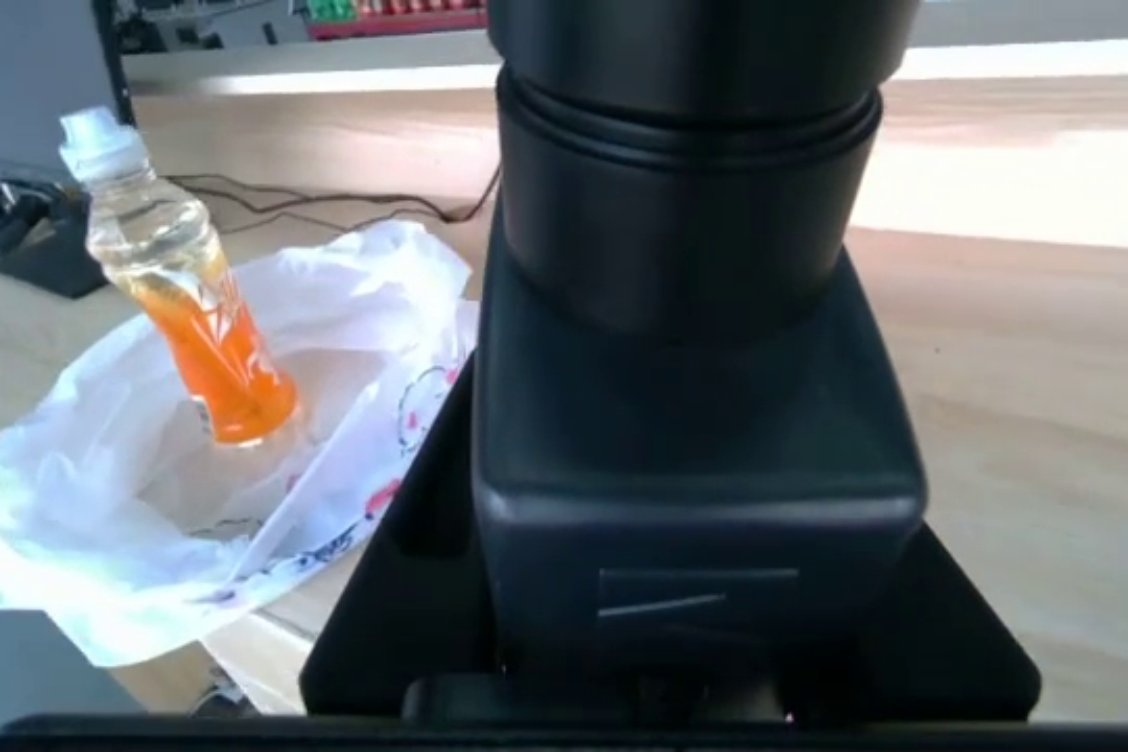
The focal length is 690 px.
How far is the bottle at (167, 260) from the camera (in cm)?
38.4
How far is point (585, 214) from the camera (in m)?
0.063
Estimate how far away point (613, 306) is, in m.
0.068
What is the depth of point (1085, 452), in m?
0.351
